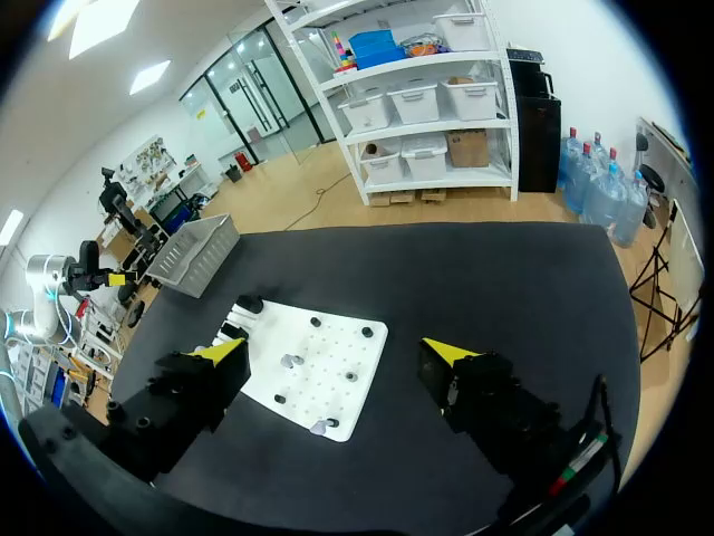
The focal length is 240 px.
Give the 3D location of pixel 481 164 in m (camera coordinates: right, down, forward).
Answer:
(0.978, -0.677, 1.359)

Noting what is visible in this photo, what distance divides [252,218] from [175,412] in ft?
8.918

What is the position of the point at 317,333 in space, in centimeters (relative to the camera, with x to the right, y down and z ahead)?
(-3.5, 10.1, 31.8)

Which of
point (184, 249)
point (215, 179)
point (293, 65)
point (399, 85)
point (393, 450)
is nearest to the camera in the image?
point (393, 450)

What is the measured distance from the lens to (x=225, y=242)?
0.574 m

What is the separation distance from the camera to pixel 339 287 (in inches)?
14.44

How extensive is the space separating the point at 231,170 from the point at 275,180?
154.2 centimetres

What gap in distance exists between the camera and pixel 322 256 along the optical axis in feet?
1.418

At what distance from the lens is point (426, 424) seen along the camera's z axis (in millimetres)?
191

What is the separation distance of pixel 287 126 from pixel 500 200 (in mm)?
3134

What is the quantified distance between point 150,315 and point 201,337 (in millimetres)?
366

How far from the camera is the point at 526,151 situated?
1.059m

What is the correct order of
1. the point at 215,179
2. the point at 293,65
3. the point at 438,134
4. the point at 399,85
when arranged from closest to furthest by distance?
the point at 399,85 → the point at 438,134 → the point at 293,65 → the point at 215,179

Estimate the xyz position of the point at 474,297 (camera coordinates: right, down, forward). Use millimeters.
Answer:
(169, 47, 267)

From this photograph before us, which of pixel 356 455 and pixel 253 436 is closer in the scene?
pixel 356 455

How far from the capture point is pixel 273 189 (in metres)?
2.856

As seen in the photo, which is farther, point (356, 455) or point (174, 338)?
point (174, 338)

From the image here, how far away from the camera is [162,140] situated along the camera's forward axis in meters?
3.077

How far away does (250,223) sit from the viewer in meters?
2.448

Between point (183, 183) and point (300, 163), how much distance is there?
251.4 centimetres

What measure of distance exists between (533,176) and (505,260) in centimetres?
151.6

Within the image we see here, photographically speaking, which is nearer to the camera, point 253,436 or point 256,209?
point 253,436

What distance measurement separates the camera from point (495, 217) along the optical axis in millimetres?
1268
